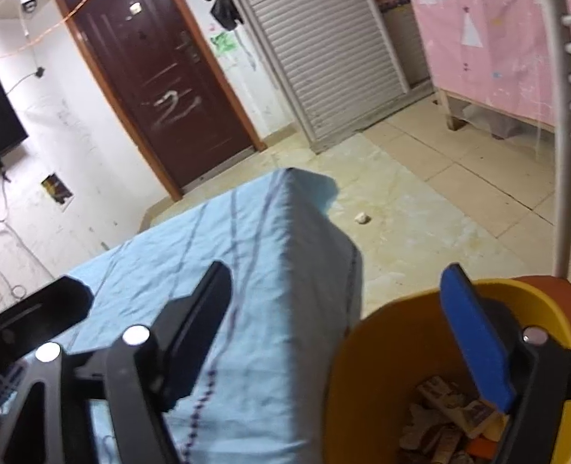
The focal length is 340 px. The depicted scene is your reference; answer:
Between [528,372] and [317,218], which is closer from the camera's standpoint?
[528,372]

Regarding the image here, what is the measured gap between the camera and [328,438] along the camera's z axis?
0.802 ft

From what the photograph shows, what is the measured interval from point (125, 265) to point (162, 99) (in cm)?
235.8

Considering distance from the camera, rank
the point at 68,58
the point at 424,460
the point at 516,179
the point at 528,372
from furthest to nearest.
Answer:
the point at 68,58
the point at 516,179
the point at 424,460
the point at 528,372

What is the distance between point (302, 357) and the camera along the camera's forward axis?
0.655 feet

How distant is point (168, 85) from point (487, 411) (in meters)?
2.67

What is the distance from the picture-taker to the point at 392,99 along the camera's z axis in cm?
201.4

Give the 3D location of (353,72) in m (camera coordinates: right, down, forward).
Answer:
(0.409, -0.987, 1.884)

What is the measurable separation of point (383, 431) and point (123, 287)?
350 millimetres

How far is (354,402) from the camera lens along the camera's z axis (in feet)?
1.01

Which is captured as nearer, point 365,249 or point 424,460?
point 424,460

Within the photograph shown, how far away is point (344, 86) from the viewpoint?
192.6 centimetres

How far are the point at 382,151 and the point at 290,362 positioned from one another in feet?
5.76

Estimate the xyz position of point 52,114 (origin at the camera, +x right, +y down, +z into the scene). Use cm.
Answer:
(-170.3, -73.4, 185.7)

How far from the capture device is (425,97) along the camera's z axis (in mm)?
2006

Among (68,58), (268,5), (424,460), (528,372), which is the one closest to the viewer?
(528,372)

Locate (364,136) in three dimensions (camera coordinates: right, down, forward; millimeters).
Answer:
(493, -596, 2004)

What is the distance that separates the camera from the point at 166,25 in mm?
2067

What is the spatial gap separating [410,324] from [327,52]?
6.165 feet

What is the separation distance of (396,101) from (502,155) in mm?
959

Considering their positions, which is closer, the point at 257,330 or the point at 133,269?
the point at 257,330

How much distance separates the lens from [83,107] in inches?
86.65

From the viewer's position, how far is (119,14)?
6.378ft
